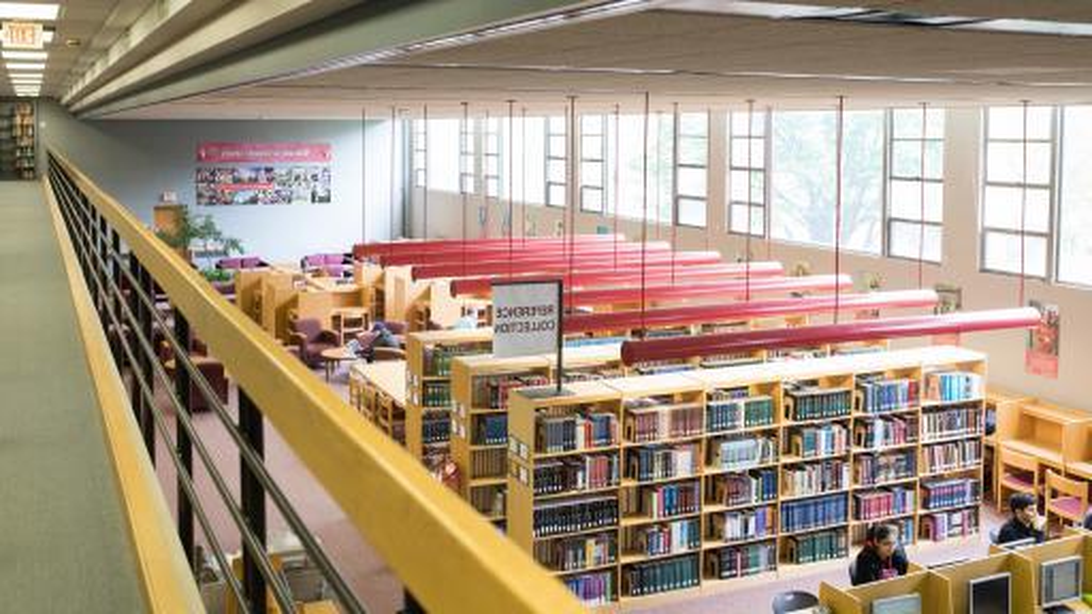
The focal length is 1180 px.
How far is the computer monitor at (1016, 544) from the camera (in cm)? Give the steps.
Opposite edges: (996, 545), (1034, 538)
Real size ~ 25.2 cm
Size in pixels = sqrt((1034 - 996)**2 + (545 - 538)**2) = 39 px
Depth = focal length * real size / size in pixels = 1180 * 25.2 / 39 = 762.5 cm
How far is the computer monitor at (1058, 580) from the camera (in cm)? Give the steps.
Opposite edges: (1060, 558), (1060, 603)
Real size ~ 27.5 cm
Size in pixels = 603 - 558 = 45 px
Depth = focal length * real size / size in pixels = 1180 * 27.5 / 45 = 721.1 cm
